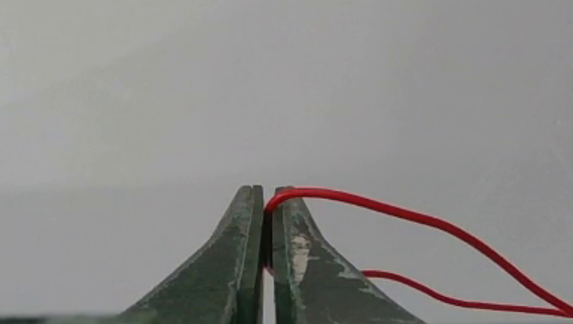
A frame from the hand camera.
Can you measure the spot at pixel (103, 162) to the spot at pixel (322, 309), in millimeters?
Approx. 714 millimeters
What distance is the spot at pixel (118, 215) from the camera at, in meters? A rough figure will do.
Approx. 0.77 meters
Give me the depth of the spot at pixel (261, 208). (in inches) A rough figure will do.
Approx. 5 inches
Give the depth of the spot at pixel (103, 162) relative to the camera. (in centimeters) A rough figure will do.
Approx. 76 centimeters
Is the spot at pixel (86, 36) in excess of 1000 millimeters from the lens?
No
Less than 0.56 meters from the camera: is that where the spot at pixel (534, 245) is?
No
